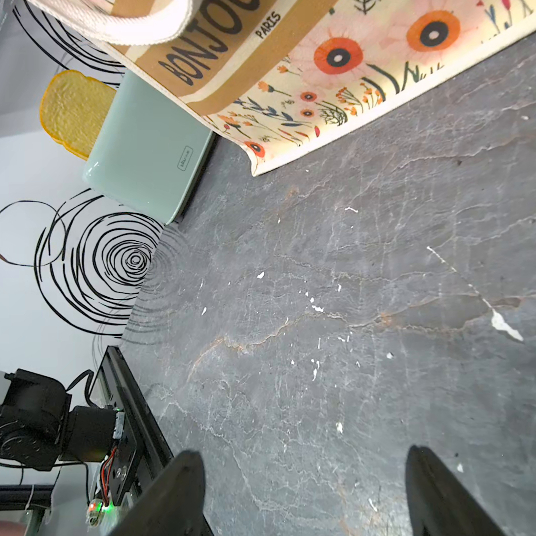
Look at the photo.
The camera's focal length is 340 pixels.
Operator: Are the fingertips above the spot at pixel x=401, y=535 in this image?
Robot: Yes.
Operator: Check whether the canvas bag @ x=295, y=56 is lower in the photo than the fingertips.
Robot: No.
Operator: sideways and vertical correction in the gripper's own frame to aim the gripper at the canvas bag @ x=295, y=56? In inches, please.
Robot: It's 0.3 in to the left and 4.3 in up in the gripper's frame.
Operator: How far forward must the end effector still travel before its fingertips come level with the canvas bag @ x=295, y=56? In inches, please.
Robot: 8.1 in from the fingertips.
